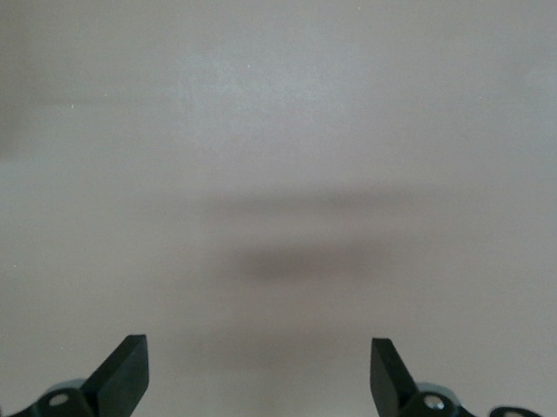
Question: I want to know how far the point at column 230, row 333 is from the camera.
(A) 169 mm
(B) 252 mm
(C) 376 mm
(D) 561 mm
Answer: (D)

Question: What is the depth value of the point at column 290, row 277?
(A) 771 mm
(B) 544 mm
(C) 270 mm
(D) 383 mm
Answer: (B)

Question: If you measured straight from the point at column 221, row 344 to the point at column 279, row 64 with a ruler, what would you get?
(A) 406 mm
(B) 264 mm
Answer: (A)

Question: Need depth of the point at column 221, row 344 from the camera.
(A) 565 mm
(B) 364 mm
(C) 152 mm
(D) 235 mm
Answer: (A)

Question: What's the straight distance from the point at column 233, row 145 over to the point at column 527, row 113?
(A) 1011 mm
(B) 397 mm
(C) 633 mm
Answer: (B)

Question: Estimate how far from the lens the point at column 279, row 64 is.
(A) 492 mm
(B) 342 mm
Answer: (A)

